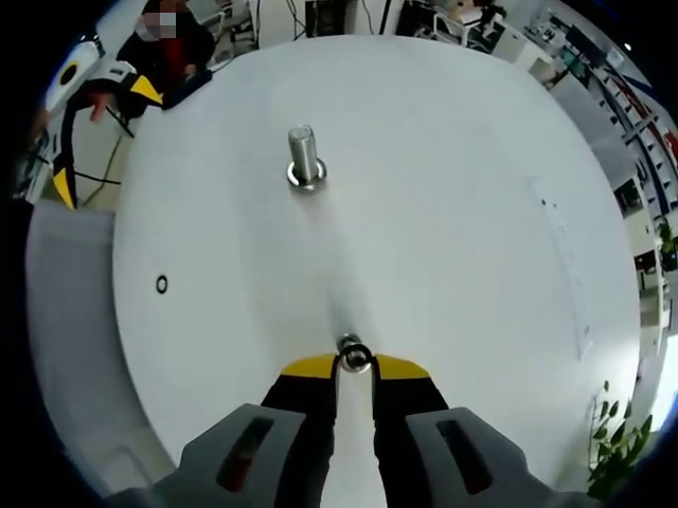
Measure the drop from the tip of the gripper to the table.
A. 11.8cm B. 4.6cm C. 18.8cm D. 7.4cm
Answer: B
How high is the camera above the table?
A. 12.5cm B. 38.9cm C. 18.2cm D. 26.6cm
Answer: C
